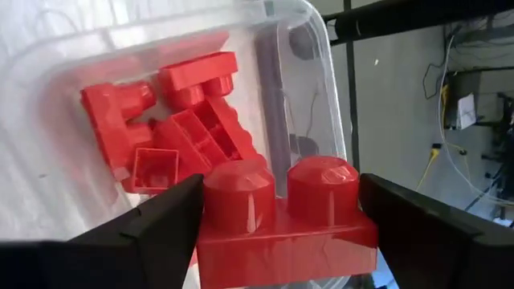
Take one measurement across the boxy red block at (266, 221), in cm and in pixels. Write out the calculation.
Real size ≈ 5.9 cm
Endpoints: (202, 226), (364, 215)
Apparent size = sqrt((364 - 202)^2 + (226 - 215)^2) = 162 px
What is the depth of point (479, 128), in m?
3.12
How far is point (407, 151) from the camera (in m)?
2.30
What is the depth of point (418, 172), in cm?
247.2
